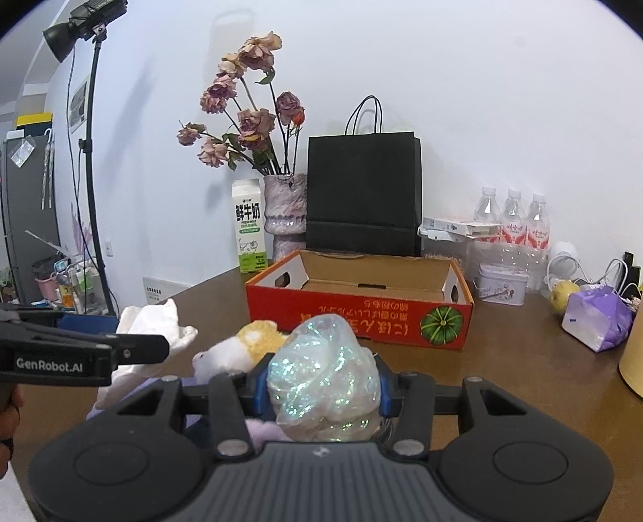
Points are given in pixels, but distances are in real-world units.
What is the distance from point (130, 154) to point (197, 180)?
0.525 meters

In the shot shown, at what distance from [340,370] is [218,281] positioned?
2.110 feet

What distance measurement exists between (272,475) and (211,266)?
1061mm

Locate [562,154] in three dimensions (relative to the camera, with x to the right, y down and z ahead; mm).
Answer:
(543, -307, 459)

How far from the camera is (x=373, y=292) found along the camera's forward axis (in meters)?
0.588

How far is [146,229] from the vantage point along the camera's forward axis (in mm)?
1148

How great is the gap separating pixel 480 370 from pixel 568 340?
20.5cm

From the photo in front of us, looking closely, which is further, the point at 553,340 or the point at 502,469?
the point at 553,340

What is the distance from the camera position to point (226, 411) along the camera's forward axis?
71mm

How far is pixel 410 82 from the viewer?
56.0 cm

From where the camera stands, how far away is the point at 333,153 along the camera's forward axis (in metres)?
0.607

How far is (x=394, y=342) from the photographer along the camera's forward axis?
401mm

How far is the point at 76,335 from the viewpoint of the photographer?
4.02 inches

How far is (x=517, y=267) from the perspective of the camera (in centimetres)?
54.2

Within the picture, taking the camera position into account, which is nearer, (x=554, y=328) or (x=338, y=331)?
(x=338, y=331)

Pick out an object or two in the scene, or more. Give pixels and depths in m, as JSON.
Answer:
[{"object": "iridescent crinkled plastic ball", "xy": [326, 381], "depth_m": 0.102}, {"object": "tin", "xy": [502, 283], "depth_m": 0.505}]

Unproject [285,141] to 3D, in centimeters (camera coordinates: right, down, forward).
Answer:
(-8.2, -33.0, 60.1)

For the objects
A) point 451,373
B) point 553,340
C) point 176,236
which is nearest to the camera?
point 451,373
